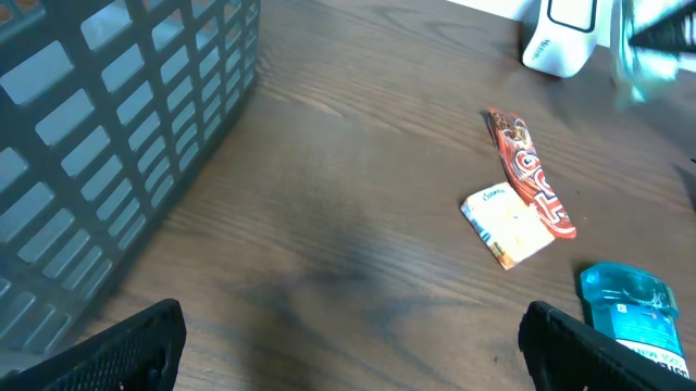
So is the bottle @ column 629, row 298 left of the fingers, or right of them?
A) left B) right
Answer:
B) right
For alignment with the red-brown snack packet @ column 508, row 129, what lateral step should the arm take?
A) left: 0.184 m B) right: 0.184 m
Answer:
B) right: 0.184 m
How far forward along the tool axis does the bottle @ column 629, row 298 sit relative to the gripper's fingertips?
A) 0.070 m B) 0.108 m C) 0.167 m D) 0.045 m
Answer:
C) 0.167 m
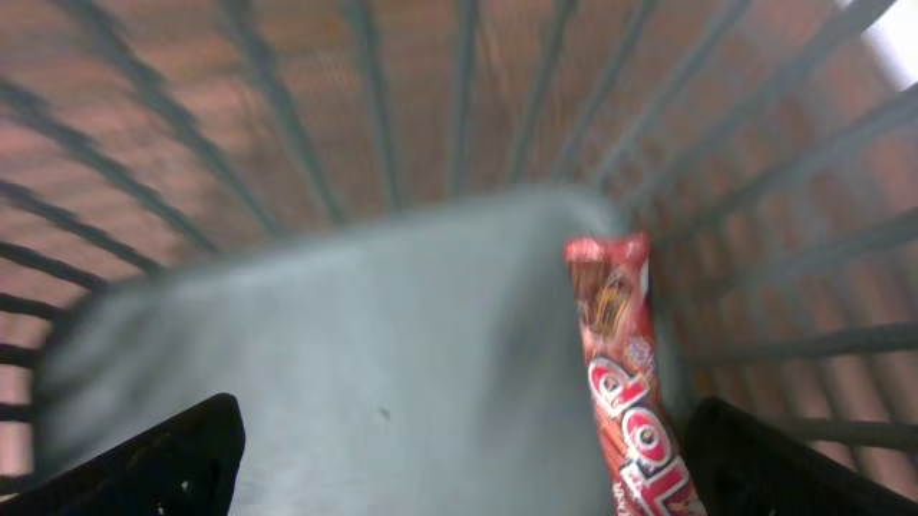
So is the red-brown snack packet left of the fingers, or right of them?
A) right B) left
Answer:
A) right
How far forward along the tool axis does the red-brown snack packet sit relative to the gripper's fingertips?
A) 0.184 m B) 0.368 m C) 0.735 m D) 0.092 m
Answer:
A) 0.184 m
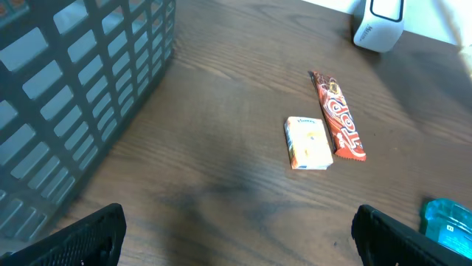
So is the red-brown snack packet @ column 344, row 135 left of the fingers, or right of them?
A) right B) left
Answer:
A) right
How far forward along the tool axis does the red-brown snack packet sit relative to the gripper's fingertips?
A) 0.250 m B) 0.423 m
Answer:
A) 0.250 m
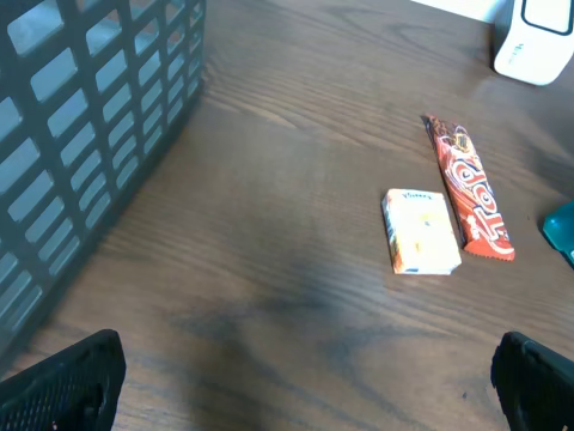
So is the small box @ column 419, row 228 left of the fingers, or right of them?
A) left B) right
Answer:
B) right
How far forward along the tool axis does the small box @ column 419, row 228 sit relative to the gripper's fingertips?
A) 0.226 m B) 0.115 m C) 0.867 m D) 0.442 m
Answer:
A) 0.226 m
